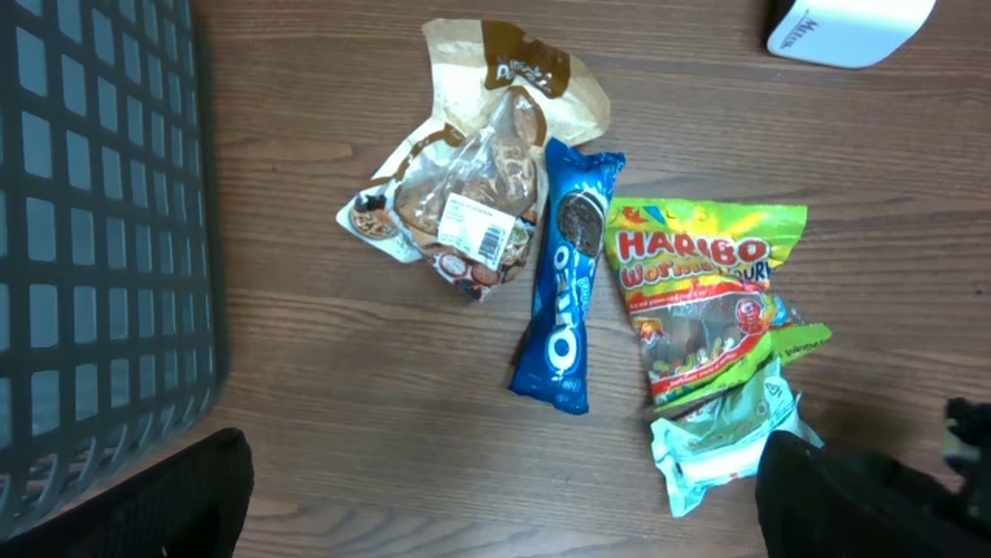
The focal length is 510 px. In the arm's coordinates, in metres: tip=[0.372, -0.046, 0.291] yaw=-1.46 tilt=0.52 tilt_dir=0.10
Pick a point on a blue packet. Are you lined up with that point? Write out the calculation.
Blue packet: pixel (548, 378)
Where the gripper would land: (493, 348)
Offset right in the image ≈ 0.039 m
Offset up in the image ≈ -0.018 m
Image right, in the arm's axes = (cos(yaw), sin(yaw)) = (cos(-1.46), sin(-1.46)) = (0.111, -0.994)
Image up, in the arm's axes = (-sin(yaw), cos(yaw)) = (0.994, 0.111)
Move = offset right · image right + offset up · image up = 0.039 · (0.111, -0.994) + (-0.018) · (0.994, 0.111) = (-0.014, -0.041) m
Goal = tip + move = (0.372, -0.046) + (-0.014, -0.041) = (0.358, -0.087) m
Distance to move = √((-0.014)² + (-0.041)²) = 0.043 m
Lined up (within 0.02 m)? 0.043 ≥ 0.02, so no
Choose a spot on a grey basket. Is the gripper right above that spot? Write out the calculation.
Grey basket: pixel (112, 295)
Where the gripper would land: (493, 348)
Offset right in the image ≈ -0.193 m
Offset up in the image ≈ 0.035 m
Image right, in the arm's axes = (cos(yaw), sin(yaw)) = (cos(-1.46), sin(-1.46)) = (0.111, -0.994)
Image up, in the arm's axes = (-sin(yaw), cos(yaw)) = (0.994, 0.111)
Move = offset right · image right + offset up · image up = -0.193 · (0.111, -0.994) + 0.035 · (0.994, 0.111) = (0.013, 0.196) m
Goal = tip + move = (0.372, -0.046) + (0.013, 0.196) = (0.385, 0.150) m
Distance to move = √(0.013² + 0.196²) = 0.196 m
Lined up (within 0.02 m)? 0.196 ≥ 0.02, so no
